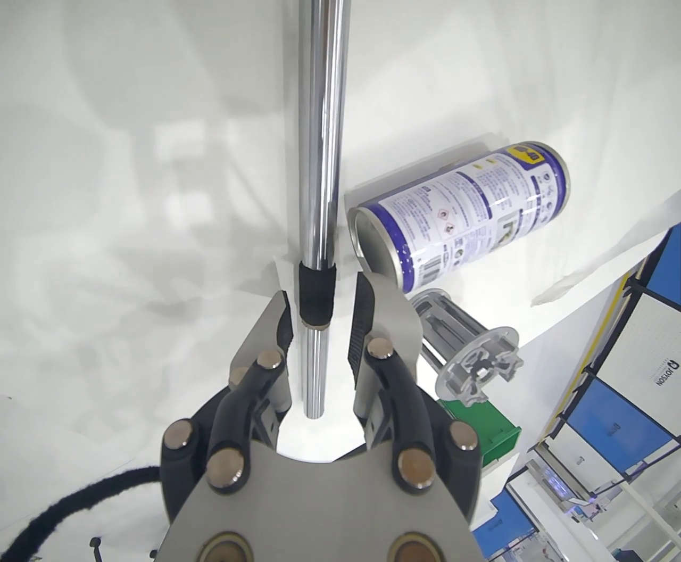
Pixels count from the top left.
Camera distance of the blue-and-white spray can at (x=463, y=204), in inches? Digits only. 4.2
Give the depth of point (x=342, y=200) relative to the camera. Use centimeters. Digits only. 12.7
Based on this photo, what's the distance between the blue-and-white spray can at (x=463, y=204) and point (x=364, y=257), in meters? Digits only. 0.050
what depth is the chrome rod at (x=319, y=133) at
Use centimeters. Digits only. 9.7
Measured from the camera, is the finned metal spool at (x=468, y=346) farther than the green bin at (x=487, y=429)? no
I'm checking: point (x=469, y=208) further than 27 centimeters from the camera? no
